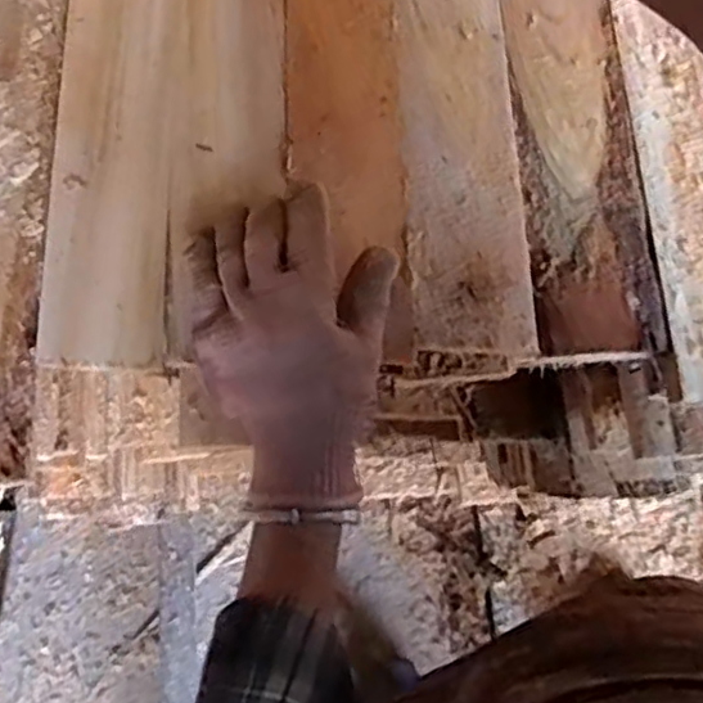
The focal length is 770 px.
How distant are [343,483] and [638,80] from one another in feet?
1.05

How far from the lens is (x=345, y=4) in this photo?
0.49 metres

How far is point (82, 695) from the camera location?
3.851 feet

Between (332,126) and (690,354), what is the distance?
0.25m

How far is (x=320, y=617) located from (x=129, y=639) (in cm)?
90.9

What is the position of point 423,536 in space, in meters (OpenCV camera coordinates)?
(0.100, 0.267, 1.255)

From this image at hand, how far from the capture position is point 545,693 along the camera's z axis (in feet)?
1.69

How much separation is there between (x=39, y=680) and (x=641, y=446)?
3.246ft

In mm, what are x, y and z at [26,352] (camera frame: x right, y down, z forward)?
(-188, -1, 429)

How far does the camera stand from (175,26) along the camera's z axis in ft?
1.56

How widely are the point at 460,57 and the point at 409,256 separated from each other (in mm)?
142

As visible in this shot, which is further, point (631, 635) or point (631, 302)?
point (631, 635)

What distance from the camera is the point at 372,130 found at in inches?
18.74

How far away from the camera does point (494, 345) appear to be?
459mm

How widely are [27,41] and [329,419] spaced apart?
319mm

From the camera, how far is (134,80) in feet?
1.53

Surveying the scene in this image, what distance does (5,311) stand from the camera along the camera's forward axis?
1.422ft

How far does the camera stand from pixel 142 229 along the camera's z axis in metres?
0.45

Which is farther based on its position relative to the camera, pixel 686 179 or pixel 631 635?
pixel 631 635

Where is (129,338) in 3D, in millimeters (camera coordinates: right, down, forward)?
(-130, -10, 438)
